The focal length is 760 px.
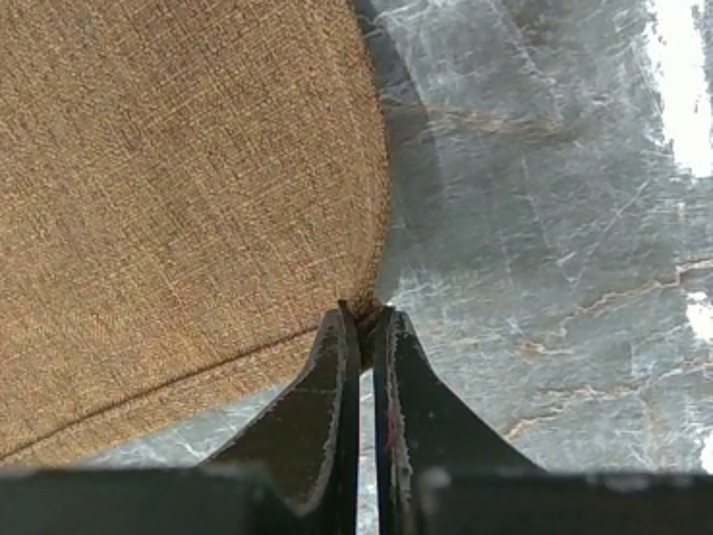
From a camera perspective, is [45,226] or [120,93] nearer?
[120,93]

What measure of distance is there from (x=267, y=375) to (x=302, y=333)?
0.052 ft

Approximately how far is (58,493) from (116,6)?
0.445 ft

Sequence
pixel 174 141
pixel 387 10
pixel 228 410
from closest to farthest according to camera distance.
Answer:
pixel 387 10 < pixel 174 141 < pixel 228 410

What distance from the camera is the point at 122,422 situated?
7.98 inches

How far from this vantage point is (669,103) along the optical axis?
0.448ft

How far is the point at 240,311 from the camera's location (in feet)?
0.586

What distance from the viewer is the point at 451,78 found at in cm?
14.3

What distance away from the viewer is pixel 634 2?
13.0cm

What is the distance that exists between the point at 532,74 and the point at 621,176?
2.7 centimetres

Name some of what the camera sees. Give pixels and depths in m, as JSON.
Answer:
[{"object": "napkin", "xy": [58, 85], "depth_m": 0.161}, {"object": "tabletop", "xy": [694, 143], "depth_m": 0.139}]

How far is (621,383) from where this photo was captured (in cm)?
16.6

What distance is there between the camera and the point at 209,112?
157mm

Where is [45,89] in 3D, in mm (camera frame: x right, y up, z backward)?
(-67, 38, -163)

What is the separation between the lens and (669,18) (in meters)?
0.130

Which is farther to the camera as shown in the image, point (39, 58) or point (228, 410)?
point (228, 410)

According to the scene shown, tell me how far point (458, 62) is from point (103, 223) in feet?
0.293

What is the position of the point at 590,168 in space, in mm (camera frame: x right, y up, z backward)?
(46, 19, -146)
